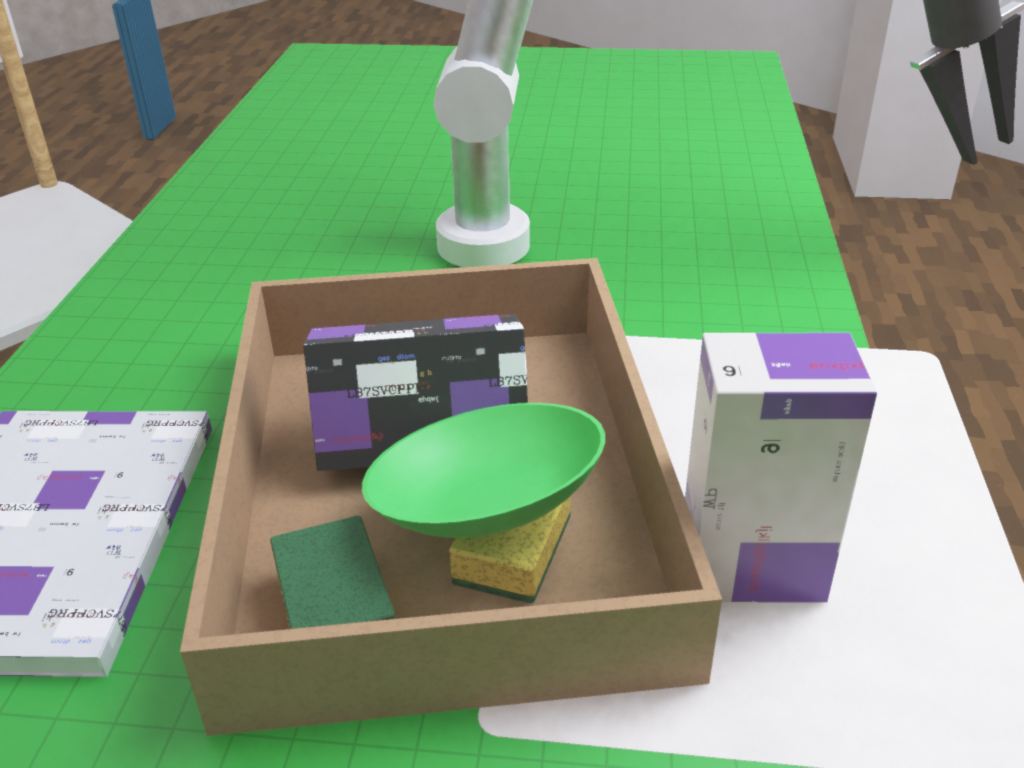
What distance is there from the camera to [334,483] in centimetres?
76.9

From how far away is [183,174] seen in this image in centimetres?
124.0

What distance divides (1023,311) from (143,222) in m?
1.86

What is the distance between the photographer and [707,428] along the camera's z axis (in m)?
0.60

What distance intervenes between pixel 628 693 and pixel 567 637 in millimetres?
67

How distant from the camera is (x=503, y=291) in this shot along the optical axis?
896mm

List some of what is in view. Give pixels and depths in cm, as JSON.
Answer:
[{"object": "book", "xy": [84, 528], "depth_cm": 71.1}, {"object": "bowl", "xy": [485, 469], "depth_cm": 72.4}]

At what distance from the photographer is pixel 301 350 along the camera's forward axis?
909 mm

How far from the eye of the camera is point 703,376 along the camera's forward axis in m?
0.62

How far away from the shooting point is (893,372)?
2.879ft

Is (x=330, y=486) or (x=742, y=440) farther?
(x=330, y=486)

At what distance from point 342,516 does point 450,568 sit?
97 mm

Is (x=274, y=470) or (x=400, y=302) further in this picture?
(x=400, y=302)

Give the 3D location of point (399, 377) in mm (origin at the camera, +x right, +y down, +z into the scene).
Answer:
(-81, -5, 735)

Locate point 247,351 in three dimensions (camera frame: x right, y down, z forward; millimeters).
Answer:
(-204, -25, 787)

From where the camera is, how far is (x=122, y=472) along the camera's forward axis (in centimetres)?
75.9

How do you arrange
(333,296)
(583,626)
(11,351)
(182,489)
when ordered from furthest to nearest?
(11,351), (333,296), (182,489), (583,626)

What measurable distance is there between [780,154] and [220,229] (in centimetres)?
67.6
